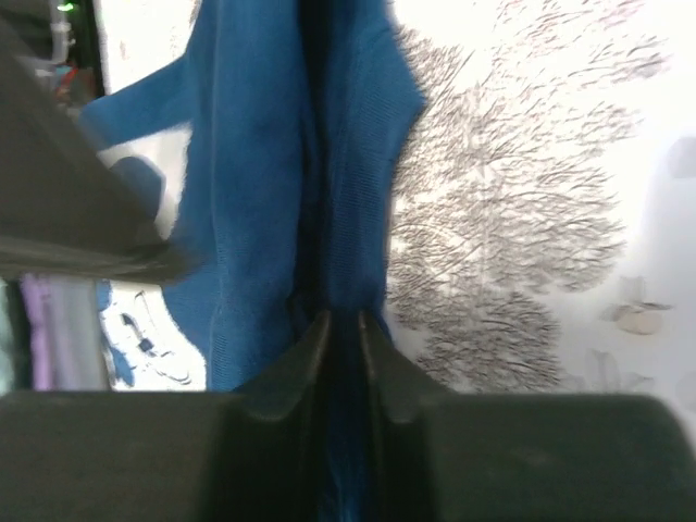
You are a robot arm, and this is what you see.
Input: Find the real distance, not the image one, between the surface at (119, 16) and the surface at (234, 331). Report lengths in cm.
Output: Roughly 28.9 cm
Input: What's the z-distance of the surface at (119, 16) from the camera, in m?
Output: Roughly 0.301 m
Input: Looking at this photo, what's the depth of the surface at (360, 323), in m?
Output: Roughly 0.134 m
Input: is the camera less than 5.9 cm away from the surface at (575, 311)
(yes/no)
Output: No
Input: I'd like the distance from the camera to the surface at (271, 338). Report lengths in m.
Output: Roughly 0.135 m
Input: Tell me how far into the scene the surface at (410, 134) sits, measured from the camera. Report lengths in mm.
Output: Roughly 132 mm
